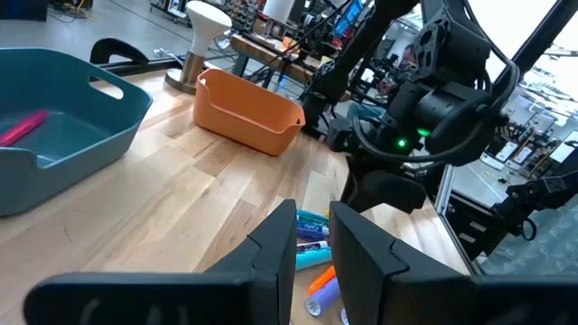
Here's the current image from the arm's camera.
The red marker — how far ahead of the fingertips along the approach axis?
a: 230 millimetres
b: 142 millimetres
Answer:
a
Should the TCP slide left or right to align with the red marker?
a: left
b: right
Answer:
a
